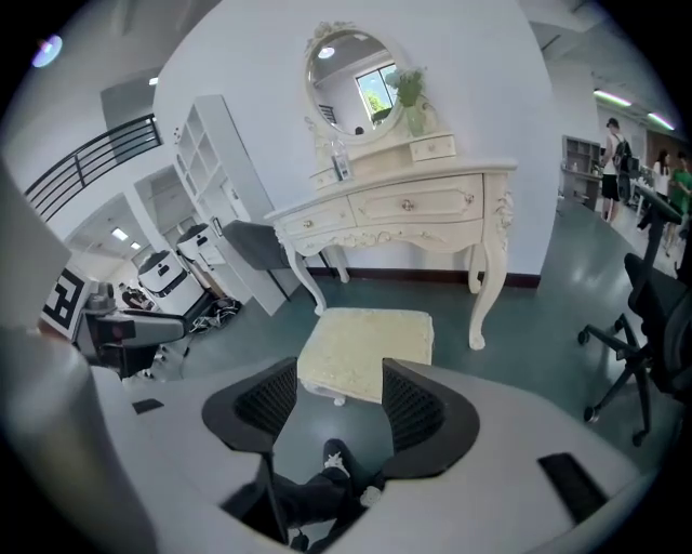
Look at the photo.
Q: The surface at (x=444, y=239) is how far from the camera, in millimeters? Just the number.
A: 425
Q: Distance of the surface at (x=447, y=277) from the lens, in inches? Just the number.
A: 37.8
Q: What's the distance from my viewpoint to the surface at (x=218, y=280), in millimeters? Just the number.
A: 1590
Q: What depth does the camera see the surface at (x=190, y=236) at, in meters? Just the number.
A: 1.699
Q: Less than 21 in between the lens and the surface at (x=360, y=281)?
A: Nope.
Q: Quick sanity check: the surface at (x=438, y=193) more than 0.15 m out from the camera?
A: Yep.
